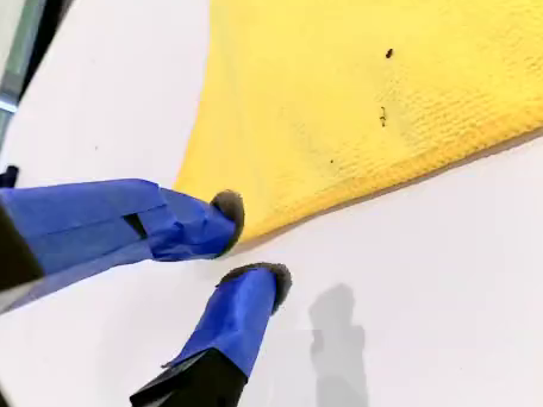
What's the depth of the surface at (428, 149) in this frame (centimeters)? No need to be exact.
16

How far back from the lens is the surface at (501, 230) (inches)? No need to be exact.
6

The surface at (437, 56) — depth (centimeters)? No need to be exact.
17

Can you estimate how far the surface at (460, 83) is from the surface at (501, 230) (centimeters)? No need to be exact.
5

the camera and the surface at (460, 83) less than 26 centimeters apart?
yes

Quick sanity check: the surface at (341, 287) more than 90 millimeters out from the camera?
yes

